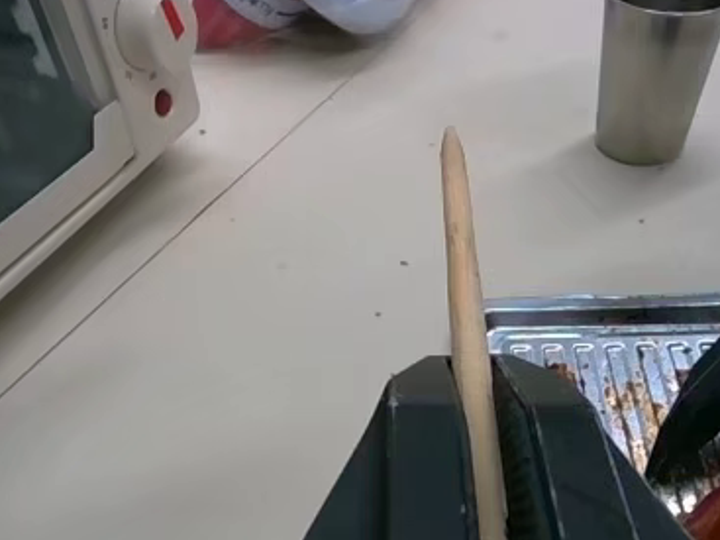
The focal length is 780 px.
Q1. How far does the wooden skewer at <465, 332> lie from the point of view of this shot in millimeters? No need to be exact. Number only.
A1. 100

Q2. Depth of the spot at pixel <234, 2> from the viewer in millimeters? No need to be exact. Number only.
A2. 499

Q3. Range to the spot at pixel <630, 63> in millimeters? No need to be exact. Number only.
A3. 370

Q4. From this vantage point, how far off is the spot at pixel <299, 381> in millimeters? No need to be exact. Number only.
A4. 305

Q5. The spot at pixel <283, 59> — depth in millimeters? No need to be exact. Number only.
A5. 515

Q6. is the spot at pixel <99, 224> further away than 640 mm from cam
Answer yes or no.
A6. no

